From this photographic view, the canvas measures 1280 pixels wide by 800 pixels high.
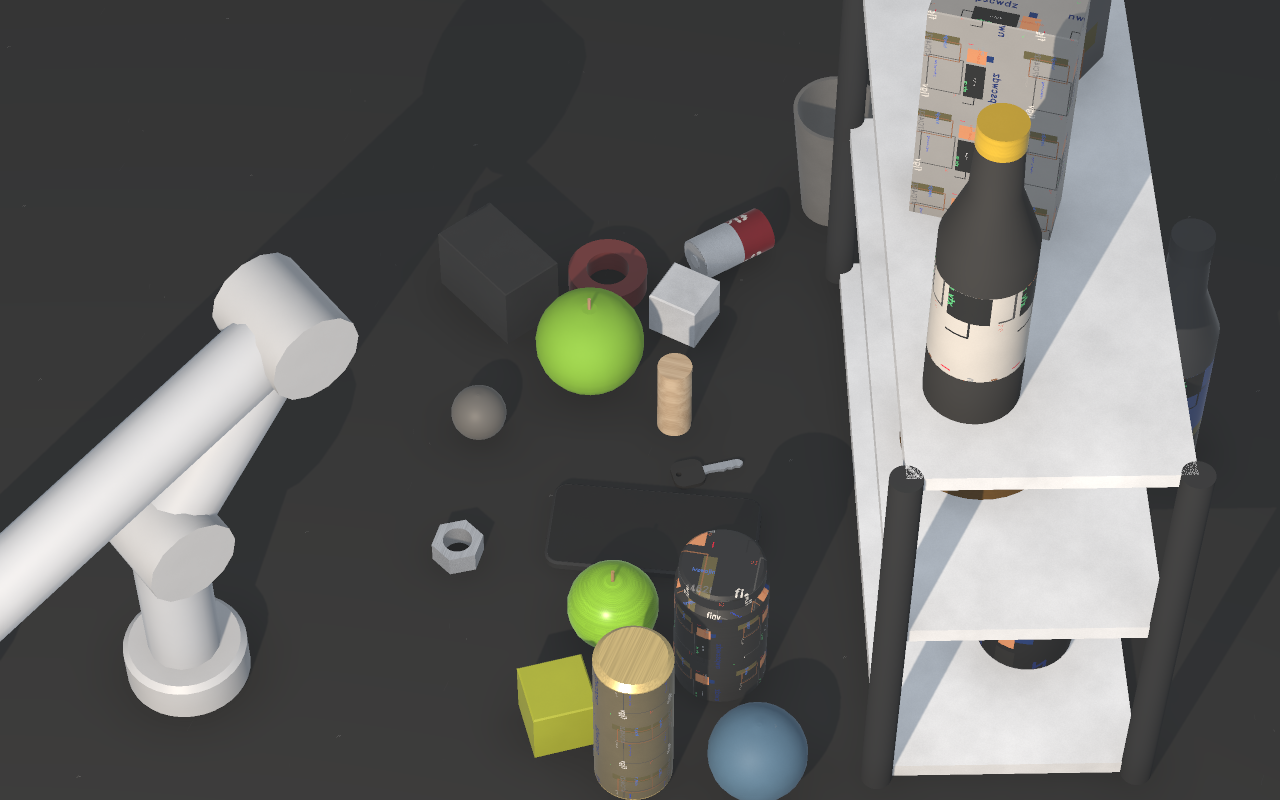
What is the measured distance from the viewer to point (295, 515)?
2.371m

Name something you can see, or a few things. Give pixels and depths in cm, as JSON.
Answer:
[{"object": "key", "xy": [698, 472], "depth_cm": 239.1}, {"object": "ball", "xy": [478, 412], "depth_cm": 238.5}]

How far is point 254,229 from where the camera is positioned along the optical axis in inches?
100.15

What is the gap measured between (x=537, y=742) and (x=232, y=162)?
60.3cm

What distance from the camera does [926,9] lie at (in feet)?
7.323

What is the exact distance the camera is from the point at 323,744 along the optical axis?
2249 millimetres

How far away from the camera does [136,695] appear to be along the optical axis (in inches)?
89.25

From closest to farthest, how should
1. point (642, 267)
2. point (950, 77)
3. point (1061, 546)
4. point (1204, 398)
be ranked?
1. point (950, 77)
2. point (1061, 546)
3. point (1204, 398)
4. point (642, 267)

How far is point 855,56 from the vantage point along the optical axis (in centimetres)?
232.2

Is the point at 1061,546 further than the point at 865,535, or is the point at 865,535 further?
the point at 865,535

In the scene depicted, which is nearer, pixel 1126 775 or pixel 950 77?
pixel 950 77

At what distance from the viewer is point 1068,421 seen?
79.07 inches

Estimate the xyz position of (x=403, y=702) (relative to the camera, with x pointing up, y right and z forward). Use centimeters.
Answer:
(-20.7, -16.1, 227.0)

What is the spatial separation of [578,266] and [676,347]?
0.324 ft

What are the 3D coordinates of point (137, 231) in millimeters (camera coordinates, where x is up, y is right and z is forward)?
(129, -384, 2543)

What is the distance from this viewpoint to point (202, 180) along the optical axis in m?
2.576

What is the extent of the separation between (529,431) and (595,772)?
0.993ft

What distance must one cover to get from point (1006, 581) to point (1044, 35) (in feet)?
1.208
